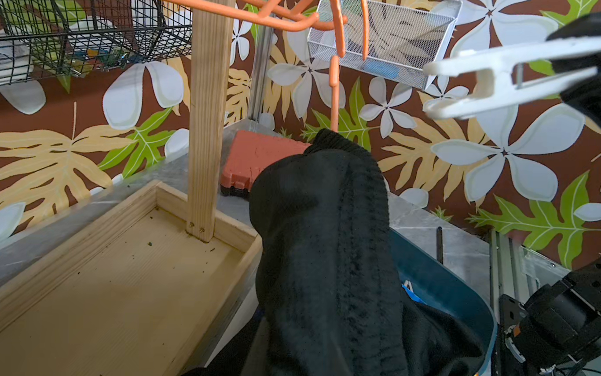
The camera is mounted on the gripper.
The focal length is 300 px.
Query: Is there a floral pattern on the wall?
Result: Yes, large flowers and leaves
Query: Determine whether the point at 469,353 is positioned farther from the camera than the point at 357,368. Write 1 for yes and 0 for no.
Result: 1
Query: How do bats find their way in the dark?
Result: Many bats use echolocation, making calls and listening for the echoes.
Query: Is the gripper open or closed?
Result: Closed on something white
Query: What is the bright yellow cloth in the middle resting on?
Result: The cloth is black, not yellow
